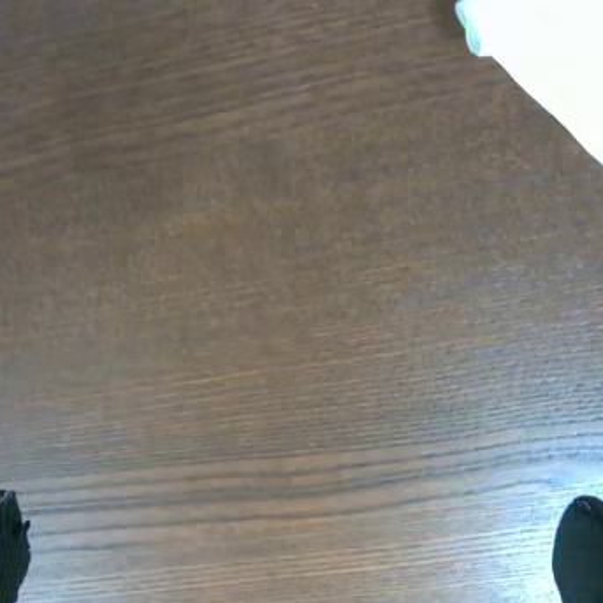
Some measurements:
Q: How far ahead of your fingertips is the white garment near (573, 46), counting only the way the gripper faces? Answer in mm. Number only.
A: 181
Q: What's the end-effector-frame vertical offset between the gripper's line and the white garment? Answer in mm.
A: 75 up
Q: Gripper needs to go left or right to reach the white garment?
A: right
